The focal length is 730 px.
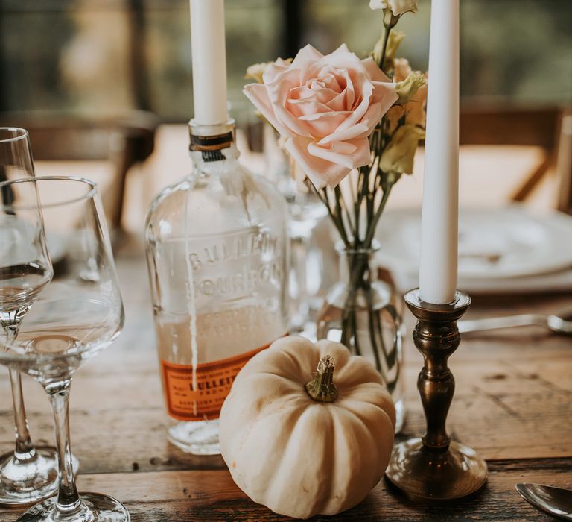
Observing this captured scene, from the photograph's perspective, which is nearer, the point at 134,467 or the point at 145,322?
the point at 134,467

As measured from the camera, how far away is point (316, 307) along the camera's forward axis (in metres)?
1.10

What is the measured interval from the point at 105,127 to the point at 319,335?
1333mm

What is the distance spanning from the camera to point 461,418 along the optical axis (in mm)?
826

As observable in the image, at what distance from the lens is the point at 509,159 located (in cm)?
216

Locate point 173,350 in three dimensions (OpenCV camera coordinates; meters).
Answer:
(-0.12, 0.10, 0.78)

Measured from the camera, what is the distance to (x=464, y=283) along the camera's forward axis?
113 cm

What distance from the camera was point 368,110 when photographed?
613mm

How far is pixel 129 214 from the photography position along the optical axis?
219 centimetres

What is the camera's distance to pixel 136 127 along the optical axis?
5.82ft

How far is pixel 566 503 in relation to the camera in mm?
646

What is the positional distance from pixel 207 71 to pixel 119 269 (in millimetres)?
677

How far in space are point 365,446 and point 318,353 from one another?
0.11 metres

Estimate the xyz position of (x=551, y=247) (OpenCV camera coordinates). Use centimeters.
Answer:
(46, -2, 126)

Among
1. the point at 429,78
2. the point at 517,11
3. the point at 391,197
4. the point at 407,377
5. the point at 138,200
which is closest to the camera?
the point at 429,78

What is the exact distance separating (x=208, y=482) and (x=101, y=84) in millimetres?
2926

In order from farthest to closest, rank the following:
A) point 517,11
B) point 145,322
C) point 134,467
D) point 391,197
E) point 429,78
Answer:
point 517,11 → point 391,197 → point 145,322 → point 134,467 → point 429,78

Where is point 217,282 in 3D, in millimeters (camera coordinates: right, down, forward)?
(-74, 23, 783)

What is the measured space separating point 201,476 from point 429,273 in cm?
31

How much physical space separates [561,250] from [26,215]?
92 centimetres

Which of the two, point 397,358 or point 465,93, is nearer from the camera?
point 397,358

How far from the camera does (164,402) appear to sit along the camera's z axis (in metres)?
0.79
